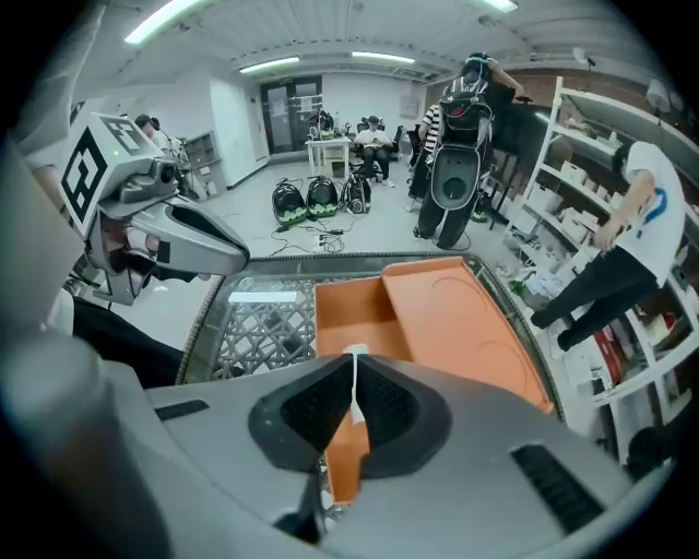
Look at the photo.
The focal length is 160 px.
<question>In this photo, does the point at (330, 158) lie less than 100cm from the point the shot was taken from?</question>
<answer>no</answer>
<question>Distance of the point at (404, 206) from the lens? Use a full sentence.</question>
<answer>The range from the camera to the point at (404, 206) is 205cm.</answer>
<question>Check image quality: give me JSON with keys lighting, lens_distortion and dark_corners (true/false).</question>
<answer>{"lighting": "bright indoor ceiling lights", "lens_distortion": "strong fisheye", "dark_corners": true}</answer>
<question>Distance of the tray near (356, 311) from the lens? Use a full sentence.</question>
<answer>The z-distance from the camera to the tray near (356, 311) is 26cm.</answer>
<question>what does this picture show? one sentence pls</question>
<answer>A fisheye view from a gripper holding a small pale piece over an orange open container on a glass-topped table, in a busy workroom with people in the background.</answer>
<question>what depth is the point at (308, 169) at
Tell me briefly.</question>
<answer>From the lens, the point at (308, 169) is about 340cm away.</answer>
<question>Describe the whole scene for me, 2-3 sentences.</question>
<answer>A gripper's jaws are closed on a small pale strip above a glass-topped table with an orange box and its lid-like orange panel. Another gripper with a black-and-white marker cube is on the left. Behind the table is a white-walled room with several people, backpack-like gear on the floor and white shelves full of items on the right.</answer>
